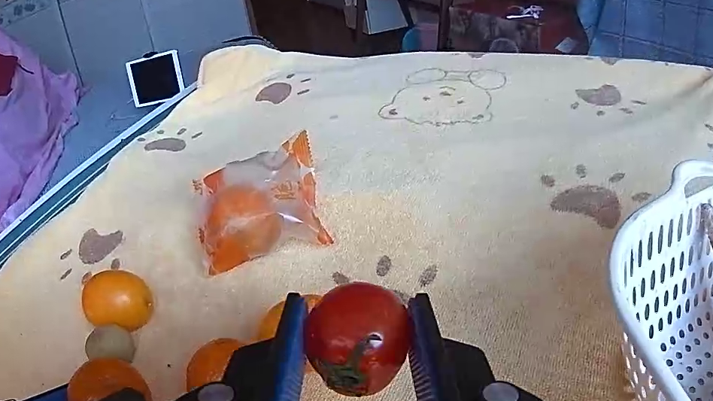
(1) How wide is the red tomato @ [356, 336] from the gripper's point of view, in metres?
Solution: Roughly 0.028 metres.
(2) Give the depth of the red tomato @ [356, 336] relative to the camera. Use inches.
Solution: Looks like 4.4 inches.
